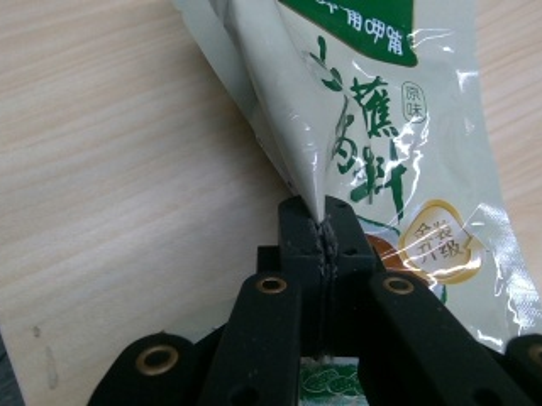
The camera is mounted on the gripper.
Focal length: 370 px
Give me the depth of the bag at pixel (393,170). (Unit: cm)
14.1 centimeters
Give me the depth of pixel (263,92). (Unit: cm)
9.3 centimeters
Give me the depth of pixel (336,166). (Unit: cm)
12.3 centimeters
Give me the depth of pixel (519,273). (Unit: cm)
14.0 centimeters
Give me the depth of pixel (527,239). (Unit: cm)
14.5 centimeters
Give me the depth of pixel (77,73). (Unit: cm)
15.3 centimeters
